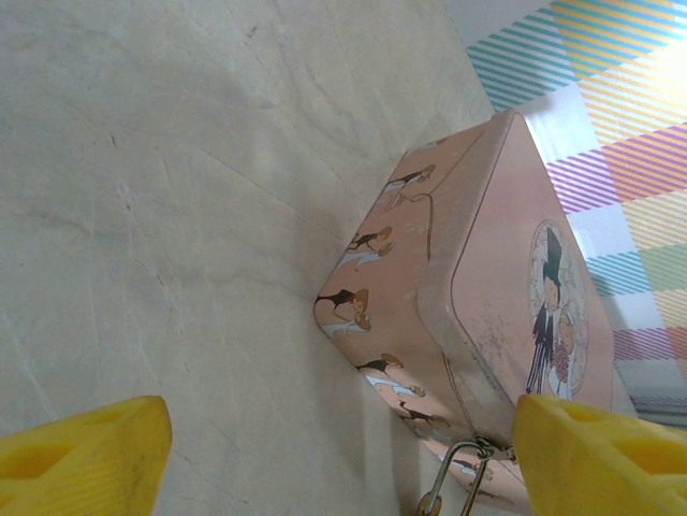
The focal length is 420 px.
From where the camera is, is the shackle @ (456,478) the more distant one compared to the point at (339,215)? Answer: yes
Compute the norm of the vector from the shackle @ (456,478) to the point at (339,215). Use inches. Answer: about 8.6 inches
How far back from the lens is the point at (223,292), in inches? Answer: about 7.8 inches
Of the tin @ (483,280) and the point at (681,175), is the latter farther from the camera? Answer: yes
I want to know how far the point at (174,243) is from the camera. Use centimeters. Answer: about 18.4 centimeters
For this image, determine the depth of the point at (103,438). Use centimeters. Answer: about 7.1 centimeters
